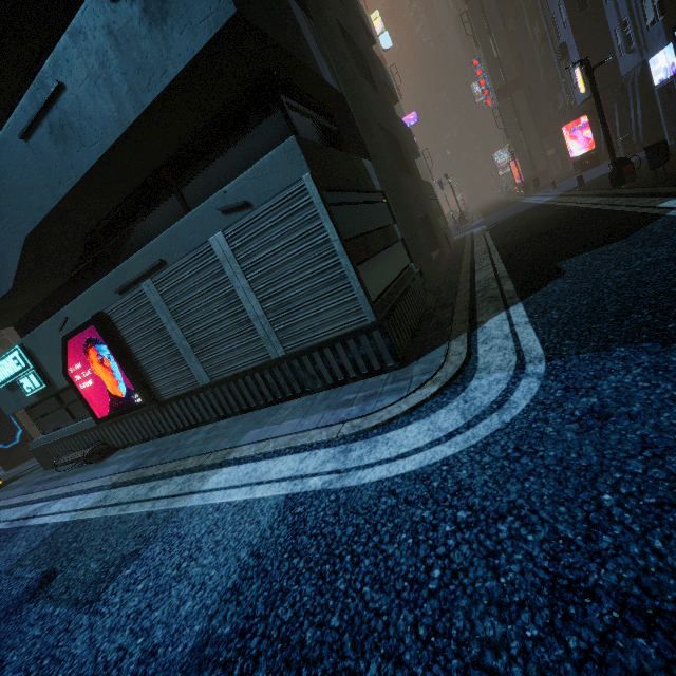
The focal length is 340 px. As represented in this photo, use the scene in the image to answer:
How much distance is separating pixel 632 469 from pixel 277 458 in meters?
3.51

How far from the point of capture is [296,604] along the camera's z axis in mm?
2203

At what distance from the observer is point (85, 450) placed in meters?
8.22

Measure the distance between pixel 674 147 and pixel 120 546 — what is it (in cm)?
2182

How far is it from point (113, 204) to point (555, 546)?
9.12 m

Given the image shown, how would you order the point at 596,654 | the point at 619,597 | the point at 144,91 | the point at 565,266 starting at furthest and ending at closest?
1. the point at 565,266
2. the point at 144,91
3. the point at 619,597
4. the point at 596,654

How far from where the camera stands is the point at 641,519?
175 cm

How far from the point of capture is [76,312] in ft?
23.8

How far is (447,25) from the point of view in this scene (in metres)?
77.8

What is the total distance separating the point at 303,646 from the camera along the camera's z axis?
193 centimetres

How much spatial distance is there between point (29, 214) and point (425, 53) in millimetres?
101133

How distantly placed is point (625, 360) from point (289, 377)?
14.5 feet

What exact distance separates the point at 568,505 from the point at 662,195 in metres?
9.45

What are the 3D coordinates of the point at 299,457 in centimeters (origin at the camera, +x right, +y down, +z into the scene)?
(-46, 144, 406)

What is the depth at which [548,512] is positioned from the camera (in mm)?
2006

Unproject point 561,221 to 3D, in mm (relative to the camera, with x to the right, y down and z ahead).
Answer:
(6878, -3593, 10406)

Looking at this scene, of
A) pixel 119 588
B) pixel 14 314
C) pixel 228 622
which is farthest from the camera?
pixel 14 314

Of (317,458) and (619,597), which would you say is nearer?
(619,597)

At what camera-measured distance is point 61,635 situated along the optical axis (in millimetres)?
2980

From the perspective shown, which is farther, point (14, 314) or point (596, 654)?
point (14, 314)

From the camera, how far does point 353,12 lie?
13.3 m

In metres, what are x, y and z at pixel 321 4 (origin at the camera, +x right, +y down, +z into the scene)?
(-0.41, -8.37, 8.48)

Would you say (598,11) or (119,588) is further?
(598,11)
